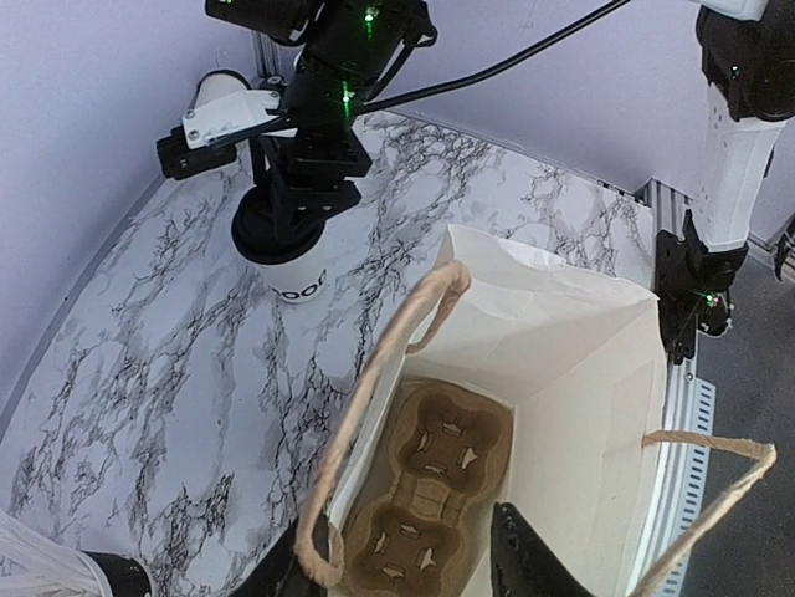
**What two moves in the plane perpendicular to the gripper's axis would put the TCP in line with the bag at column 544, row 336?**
right: 8.4 centimeters and down: 3.2 centimeters

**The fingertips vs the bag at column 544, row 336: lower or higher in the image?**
lower

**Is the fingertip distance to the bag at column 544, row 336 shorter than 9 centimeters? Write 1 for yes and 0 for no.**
0

